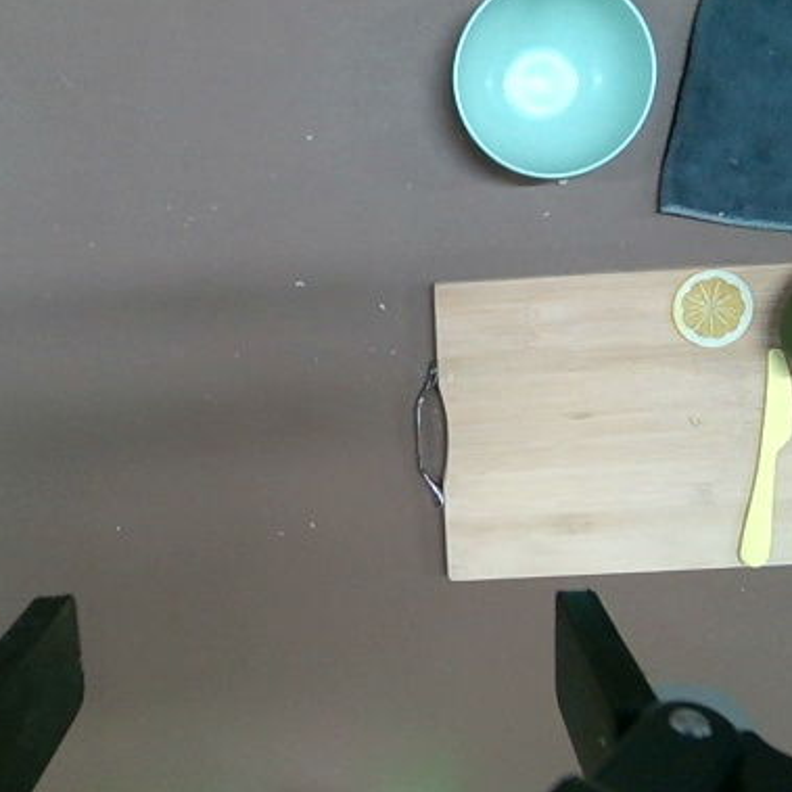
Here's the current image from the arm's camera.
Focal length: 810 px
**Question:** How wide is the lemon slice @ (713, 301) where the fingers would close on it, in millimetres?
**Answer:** Something like 59 mm.

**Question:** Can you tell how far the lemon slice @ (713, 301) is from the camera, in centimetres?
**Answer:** It's 59.5 cm away.

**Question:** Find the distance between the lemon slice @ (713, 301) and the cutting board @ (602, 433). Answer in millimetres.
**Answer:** My estimate is 127 mm.

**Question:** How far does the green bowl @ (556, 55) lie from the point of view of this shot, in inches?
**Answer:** Depth: 22.4 in.

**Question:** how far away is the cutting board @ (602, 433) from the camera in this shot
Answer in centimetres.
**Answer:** Estimated at 61.5 cm.

